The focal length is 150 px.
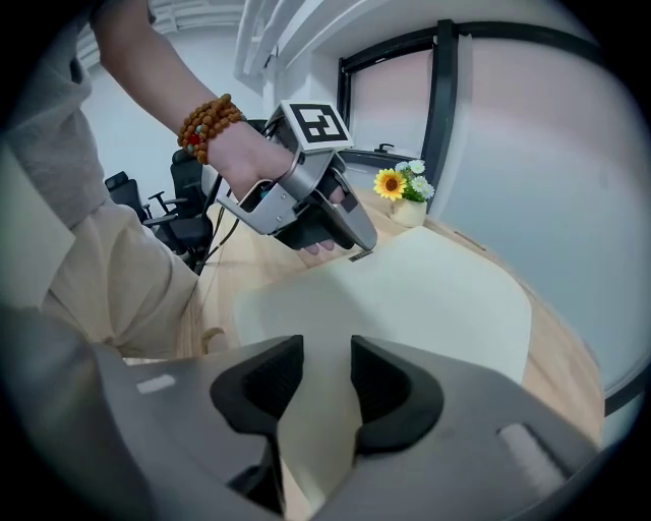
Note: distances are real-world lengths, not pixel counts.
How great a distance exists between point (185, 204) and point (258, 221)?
74.48 inches

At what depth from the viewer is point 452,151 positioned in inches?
21.63

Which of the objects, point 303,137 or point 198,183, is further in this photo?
point 198,183

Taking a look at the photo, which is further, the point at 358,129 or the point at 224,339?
the point at 358,129

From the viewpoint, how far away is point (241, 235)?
1.150ft

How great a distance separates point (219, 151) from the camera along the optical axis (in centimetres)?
11.4

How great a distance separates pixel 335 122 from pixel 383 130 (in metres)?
1.109

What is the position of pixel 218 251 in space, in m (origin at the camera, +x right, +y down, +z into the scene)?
(-0.235, -0.019, 0.299)

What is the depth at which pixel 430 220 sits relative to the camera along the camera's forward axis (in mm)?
469

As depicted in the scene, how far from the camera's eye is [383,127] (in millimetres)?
824

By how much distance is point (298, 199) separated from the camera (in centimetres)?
14.1

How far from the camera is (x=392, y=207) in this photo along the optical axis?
16.80 inches

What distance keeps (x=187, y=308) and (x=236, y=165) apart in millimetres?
219

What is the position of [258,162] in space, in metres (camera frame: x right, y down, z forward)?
(-0.064, -0.096, 0.128)

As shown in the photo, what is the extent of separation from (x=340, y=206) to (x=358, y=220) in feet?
0.093

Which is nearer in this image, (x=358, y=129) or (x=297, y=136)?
(x=297, y=136)

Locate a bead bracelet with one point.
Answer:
(210, 124)

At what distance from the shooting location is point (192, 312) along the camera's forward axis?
7.13 inches
